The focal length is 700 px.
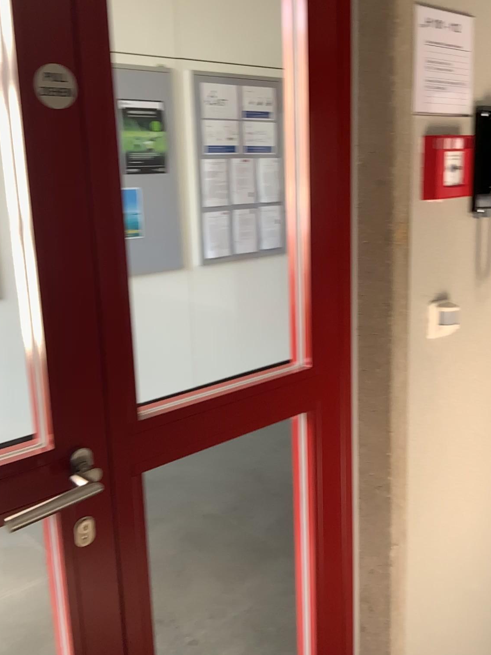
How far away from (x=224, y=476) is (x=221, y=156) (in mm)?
2148

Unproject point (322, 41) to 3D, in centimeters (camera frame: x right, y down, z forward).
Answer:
(14, -53, 130)

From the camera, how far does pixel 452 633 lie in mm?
1896

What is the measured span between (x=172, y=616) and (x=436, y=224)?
1.63 m

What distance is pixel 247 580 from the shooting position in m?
2.58

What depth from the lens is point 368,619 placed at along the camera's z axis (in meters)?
1.61

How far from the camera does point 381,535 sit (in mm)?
1560

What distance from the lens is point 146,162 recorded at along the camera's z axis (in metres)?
4.20

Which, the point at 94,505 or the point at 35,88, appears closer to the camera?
the point at 35,88

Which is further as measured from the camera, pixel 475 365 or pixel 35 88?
pixel 475 365

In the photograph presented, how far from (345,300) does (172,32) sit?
3273mm

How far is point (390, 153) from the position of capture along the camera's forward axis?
4.48ft

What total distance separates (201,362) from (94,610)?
11.9ft

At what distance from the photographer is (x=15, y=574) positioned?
2695 mm

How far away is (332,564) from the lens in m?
1.56

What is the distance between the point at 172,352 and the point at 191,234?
2.53 feet

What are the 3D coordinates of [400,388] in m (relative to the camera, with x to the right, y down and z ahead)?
(0.33, 0.13, 1.50)

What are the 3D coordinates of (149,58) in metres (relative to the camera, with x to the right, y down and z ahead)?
(-0.56, -1.58, 4.09)

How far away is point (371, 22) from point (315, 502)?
973 mm

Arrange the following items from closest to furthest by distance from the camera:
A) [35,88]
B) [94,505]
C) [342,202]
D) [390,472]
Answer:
[35,88] < [94,505] < [342,202] < [390,472]

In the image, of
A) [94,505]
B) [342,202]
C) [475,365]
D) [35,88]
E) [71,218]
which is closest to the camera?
[35,88]

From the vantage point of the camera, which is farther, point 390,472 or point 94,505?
point 390,472

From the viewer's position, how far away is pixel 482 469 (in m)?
1.89
